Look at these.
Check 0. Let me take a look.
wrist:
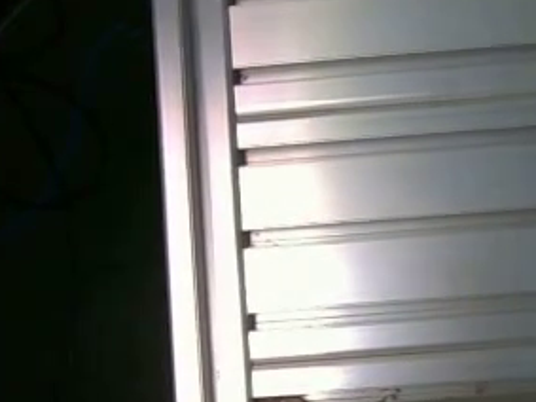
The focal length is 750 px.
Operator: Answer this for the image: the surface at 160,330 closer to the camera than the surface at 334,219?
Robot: No
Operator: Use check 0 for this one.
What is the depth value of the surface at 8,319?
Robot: 1.24 m
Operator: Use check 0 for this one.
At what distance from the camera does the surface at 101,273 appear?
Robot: 1.23 m
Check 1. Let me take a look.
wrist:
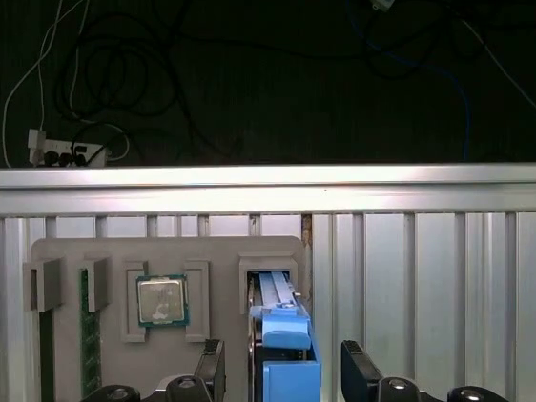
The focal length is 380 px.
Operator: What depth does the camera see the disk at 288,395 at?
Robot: 0.13 m
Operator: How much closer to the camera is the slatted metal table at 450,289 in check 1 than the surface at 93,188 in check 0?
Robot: 0.96 m
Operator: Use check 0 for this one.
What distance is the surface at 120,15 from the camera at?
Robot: 1.31 m
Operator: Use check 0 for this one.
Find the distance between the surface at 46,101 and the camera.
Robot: 1.30 m
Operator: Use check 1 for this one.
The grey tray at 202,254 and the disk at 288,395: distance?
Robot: 0.16 m
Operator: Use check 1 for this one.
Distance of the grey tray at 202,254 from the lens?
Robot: 0.28 m
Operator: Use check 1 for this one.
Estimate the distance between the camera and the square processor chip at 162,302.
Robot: 0.27 m
